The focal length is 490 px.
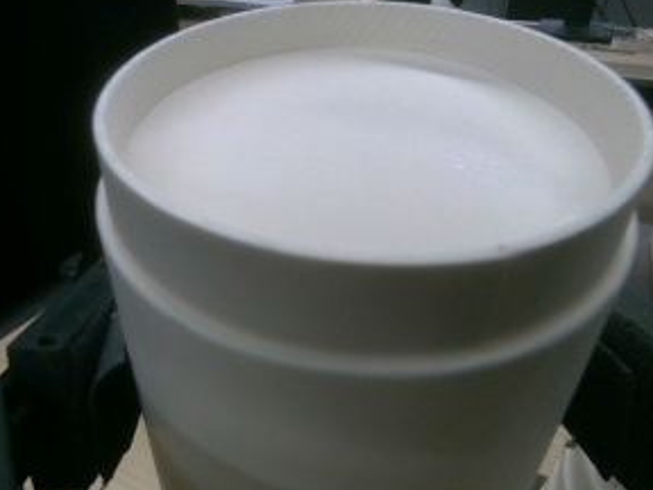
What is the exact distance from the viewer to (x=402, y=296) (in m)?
0.043

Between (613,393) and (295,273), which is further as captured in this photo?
(613,393)

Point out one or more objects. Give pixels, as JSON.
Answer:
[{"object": "cups", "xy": [377, 252]}]

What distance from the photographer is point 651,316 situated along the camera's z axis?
0.075 meters

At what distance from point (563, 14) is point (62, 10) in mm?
1402

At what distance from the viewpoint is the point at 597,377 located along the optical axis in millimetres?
78

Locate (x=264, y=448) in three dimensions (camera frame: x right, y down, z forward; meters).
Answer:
(-0.007, 0.023, 0.054)

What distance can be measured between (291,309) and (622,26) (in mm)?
2061

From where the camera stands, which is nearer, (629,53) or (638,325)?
(638,325)

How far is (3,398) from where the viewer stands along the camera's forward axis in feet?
0.199

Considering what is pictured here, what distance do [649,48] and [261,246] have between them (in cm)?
165.8

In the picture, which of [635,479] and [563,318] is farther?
[635,479]

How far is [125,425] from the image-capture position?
0.075 m

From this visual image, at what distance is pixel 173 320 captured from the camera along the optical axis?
0.050 meters

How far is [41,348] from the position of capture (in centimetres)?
6.3

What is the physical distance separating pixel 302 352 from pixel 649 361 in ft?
0.172

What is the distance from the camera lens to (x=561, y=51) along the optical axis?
7.4 centimetres

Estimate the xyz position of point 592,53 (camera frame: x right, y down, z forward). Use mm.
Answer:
(684, -495, 1317)
